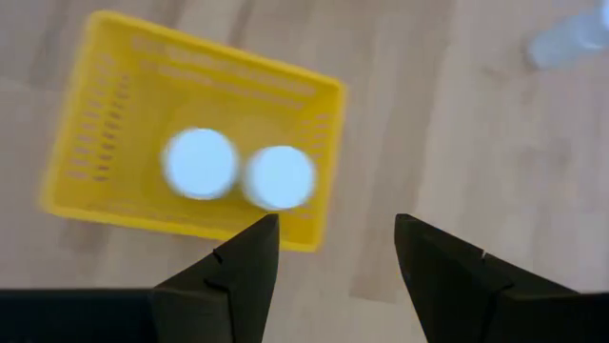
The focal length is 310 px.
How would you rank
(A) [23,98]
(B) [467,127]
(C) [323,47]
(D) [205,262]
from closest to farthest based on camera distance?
1. (D) [205,262]
2. (A) [23,98]
3. (C) [323,47]
4. (B) [467,127]

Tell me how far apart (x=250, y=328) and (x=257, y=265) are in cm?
1.5

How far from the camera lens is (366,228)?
26.5 cm

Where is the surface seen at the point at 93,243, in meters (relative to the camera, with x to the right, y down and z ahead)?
(-0.142, 0.047, 0.205)

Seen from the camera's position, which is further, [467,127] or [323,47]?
[467,127]

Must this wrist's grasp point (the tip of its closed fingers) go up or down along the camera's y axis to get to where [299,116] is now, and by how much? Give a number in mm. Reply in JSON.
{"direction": "up", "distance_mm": 64}

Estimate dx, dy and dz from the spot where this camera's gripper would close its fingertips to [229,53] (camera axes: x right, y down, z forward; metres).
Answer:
(-0.057, -0.091, 0.079)

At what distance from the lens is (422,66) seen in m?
0.296

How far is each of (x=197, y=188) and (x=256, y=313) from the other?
0.101m

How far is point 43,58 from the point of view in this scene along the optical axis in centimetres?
20.5

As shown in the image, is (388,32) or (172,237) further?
(388,32)

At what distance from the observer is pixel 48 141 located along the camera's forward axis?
0.664ft

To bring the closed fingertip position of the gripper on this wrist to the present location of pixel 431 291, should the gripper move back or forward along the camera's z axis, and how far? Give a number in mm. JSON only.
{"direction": "back", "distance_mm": 29}

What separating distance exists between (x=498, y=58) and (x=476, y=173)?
5.08 inches

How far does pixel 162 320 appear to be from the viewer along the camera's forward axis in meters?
0.038

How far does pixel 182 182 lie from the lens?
162 millimetres

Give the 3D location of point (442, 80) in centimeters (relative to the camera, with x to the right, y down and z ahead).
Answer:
(13.4, -9.1, 30.2)

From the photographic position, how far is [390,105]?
0.925ft

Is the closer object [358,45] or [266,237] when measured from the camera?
[266,237]

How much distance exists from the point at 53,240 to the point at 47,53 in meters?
0.124

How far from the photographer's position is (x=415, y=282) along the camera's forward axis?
0.293 ft

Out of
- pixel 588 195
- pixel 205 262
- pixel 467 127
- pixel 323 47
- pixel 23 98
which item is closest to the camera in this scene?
pixel 205 262

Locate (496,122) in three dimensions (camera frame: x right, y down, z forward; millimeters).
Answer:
(197, -52, 318)

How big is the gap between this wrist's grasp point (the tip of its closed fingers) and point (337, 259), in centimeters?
15.6

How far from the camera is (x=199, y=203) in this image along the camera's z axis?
0.225 m

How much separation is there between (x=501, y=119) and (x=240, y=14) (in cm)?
27.7

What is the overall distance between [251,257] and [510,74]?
0.368 metres
